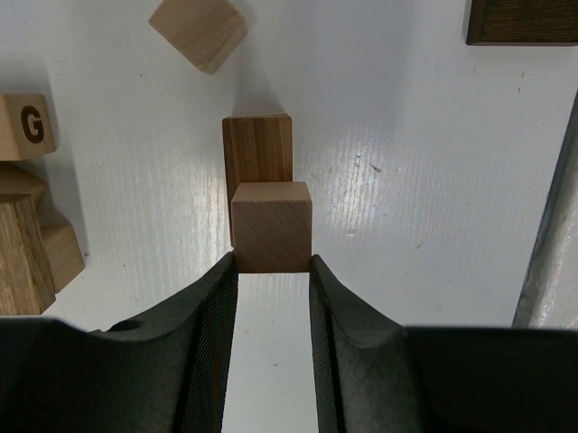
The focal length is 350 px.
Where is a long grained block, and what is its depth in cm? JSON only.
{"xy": [205, 29], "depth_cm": 15.1}
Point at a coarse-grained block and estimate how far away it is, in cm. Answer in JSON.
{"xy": [272, 212], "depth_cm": 13.4}
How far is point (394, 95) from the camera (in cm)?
19.0
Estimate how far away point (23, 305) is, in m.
0.17
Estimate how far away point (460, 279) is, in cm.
22.9
